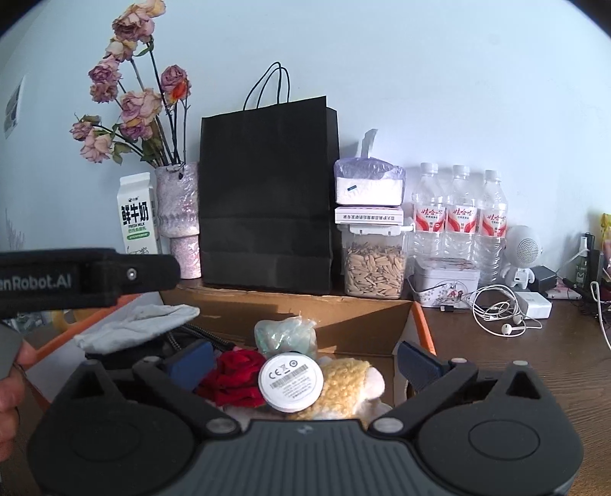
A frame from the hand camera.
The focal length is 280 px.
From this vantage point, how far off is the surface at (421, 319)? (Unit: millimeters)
233 millimeters

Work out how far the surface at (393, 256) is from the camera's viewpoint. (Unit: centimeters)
42.7 centimeters

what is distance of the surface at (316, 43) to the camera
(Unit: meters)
0.437 meters

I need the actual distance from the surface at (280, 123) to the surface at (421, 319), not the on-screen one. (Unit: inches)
14.7 inches

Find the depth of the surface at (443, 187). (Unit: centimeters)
45.1 centimeters

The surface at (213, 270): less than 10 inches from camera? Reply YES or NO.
NO

